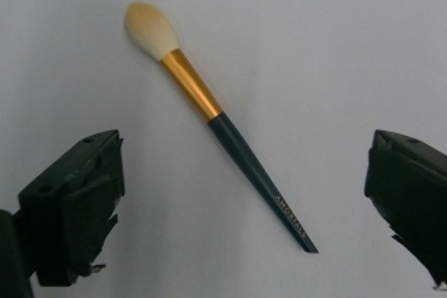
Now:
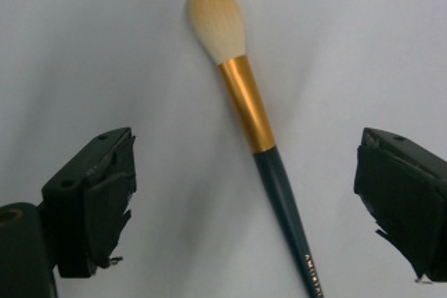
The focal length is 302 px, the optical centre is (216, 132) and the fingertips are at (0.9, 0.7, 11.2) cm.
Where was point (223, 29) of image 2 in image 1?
[155, 32]
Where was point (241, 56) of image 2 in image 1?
[176, 49]
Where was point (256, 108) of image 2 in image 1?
[200, 88]
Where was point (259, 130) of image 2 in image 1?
[205, 103]
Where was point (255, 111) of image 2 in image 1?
[199, 90]
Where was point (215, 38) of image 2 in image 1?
[150, 40]
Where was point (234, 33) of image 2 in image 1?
[165, 33]
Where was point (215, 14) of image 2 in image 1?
[146, 22]
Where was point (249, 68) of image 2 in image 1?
[186, 58]
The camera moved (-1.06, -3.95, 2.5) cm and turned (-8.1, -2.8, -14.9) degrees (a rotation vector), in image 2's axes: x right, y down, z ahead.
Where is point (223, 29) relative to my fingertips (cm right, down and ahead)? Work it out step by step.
Same point in image 1: (155, 32)
Lens distortion: small
With the camera's turn undone = (155, 32) rotated by (8.1, 2.8, 14.9) degrees = (202, -28)
Shift in y = -28 - 29 = -57 px
Pixels from centre = -28 - 132 = -160 px
Depth = (focal length × move down - pixels from centre × move ahead) / shift = (302 × (-3.95) - (-160) × 2.5) / (-57) = (-1192.9 - (-400)) / (-57) = -792.9 / (-57) = 13.9 cm
Right of the camera = (x - centre x) × depth / focal length = (223 - 216) × 13.9 / 302 = 0.3 cm
Down from the camera = (y - centre y) × depth / focal length = (29 - 132) × 13.9 / 302 = -4.7 cm
From the fingertips = (right, down, depth) - fingertips = (0.3, -4.7, 13.9) - (0.9, 0.7, 11.2) = (-0.6, -5.4, 2.7) cm
Is that point where the fingertips would close? no
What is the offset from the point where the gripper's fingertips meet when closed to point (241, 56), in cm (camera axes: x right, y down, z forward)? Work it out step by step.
Same point in image 1: (176, 49)
Lens distortion: small
With the camera's turn undone = (176, 49) rotated by (8.1, 2.8, 14.9) degrees = (219, -4)
Shift in y = -4 - 56 = -60 px
Pixels from centre = -4 - 132 = -136 px
Depth = (focal length × move down - pixels from centre × move ahead) / shift = (302 × (-3.95) - (-136) × 2.5) / (-60) = (-1192.9 - (-340)) / (-60) = -852.9 / (-60) = 14.2 cm
Right of the camera = (x - centre x) × depth / focal length = (241 - 216) × 14.2 / 302 = 1.2 cm
Down from the camera = (y - centre y) × depth / focal length = (56 - 132) × 14.2 / 302 = -3.6 cm
From the fingertips = (right, down, depth) - fingertips = (1.2, -3.6, 14.2) - (0.9, 0.7, 11.2) = (0.3, -4.3, 3.0) cm
Is that point where the fingertips would close? no
